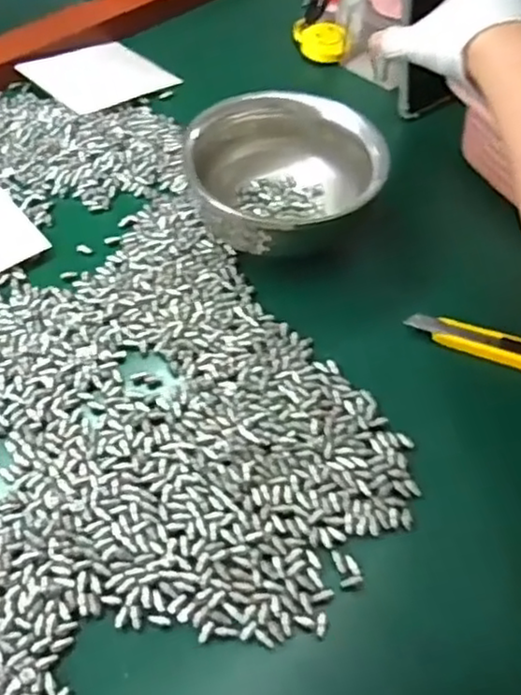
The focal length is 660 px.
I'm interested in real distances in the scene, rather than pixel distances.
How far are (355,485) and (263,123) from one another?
0.229 metres

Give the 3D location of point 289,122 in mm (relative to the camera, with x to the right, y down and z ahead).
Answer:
(17, -147, 425)

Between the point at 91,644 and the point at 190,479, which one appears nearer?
the point at 91,644

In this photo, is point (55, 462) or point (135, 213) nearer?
point (55, 462)

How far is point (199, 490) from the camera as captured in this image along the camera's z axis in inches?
13.61

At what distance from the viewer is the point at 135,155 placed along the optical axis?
1.596 ft

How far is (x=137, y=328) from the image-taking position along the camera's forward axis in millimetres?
401

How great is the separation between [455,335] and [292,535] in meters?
0.162

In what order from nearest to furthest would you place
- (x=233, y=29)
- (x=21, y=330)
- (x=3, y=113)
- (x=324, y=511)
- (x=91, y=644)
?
(x=91, y=644), (x=324, y=511), (x=21, y=330), (x=3, y=113), (x=233, y=29)

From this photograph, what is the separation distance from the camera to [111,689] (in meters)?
0.295

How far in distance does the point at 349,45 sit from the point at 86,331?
0.360m

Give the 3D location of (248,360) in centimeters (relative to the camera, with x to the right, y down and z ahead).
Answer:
(-0.9, 0.7, 39.4)

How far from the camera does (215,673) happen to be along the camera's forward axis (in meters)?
0.303

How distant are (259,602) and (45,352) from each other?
184 mm

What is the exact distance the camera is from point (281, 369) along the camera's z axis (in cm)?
39.3

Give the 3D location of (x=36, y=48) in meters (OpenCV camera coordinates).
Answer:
(-0.198, -0.263, 0.550)

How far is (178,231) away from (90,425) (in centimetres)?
15.4

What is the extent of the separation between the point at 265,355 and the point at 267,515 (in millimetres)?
97

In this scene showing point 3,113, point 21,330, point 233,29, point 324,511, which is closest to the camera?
point 324,511

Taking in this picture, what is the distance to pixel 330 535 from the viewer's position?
34.0 centimetres

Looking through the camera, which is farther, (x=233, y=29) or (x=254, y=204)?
(x=233, y=29)

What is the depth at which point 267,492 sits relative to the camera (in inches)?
13.73

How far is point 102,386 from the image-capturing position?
14.87 inches
